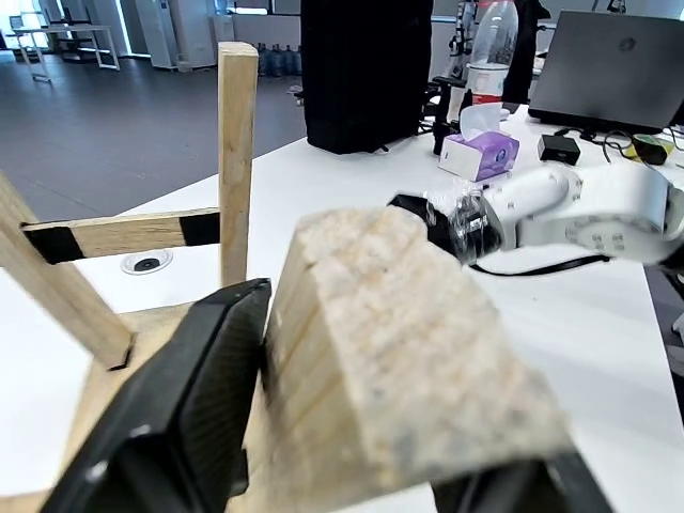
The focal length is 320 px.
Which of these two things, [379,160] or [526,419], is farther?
[379,160]

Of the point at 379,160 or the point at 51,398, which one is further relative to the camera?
the point at 379,160

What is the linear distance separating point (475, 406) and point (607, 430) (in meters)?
0.31

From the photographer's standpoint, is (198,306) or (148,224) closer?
(198,306)

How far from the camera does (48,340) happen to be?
303mm

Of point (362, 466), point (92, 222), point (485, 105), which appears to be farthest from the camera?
point (485, 105)

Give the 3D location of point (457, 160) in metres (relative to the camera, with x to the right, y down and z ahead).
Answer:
(0.239, -0.237, 0.675)

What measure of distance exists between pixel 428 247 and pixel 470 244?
0.24 metres

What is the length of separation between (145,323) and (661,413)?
1.568 ft

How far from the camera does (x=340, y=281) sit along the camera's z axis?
0.204 ft

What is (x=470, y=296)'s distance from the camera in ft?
0.21

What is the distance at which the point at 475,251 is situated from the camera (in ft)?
0.96

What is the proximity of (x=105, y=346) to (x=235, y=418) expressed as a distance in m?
0.26

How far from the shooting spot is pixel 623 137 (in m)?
0.99

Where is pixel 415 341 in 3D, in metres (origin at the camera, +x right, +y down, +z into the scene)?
(0.012, 0.011, 0.055)

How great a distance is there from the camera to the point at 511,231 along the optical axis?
0.909 ft

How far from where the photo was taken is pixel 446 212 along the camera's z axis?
11.62 inches

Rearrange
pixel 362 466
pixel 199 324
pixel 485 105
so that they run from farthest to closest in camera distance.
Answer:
pixel 485 105 → pixel 199 324 → pixel 362 466

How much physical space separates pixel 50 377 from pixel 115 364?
2.21 inches

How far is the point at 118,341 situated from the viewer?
0.899 feet

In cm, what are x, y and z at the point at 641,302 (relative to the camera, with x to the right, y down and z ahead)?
(36.0, 3.5, 38.9)

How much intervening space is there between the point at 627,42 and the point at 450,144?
0.70 metres

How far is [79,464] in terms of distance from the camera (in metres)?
0.05
